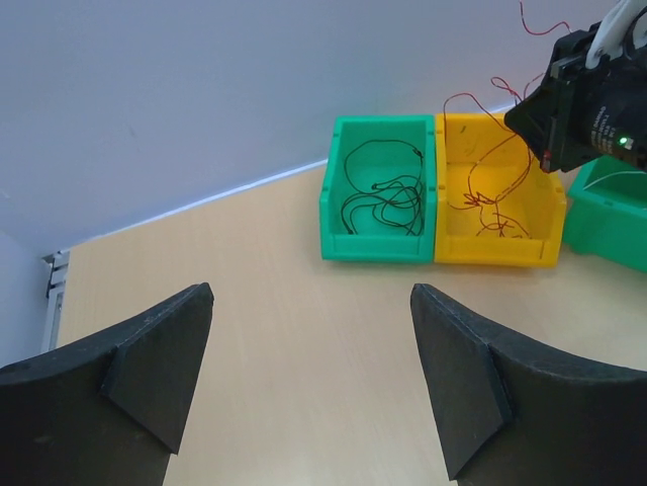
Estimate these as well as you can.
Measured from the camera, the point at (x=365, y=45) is 46 cm away.
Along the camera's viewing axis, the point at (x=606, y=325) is 38 cm out.
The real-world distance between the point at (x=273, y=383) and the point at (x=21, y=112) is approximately 38 cm.
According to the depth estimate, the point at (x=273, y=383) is 39 cm from the camera.
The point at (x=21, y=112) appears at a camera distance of 41 cm.
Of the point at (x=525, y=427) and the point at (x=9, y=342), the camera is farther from the point at (x=9, y=342).
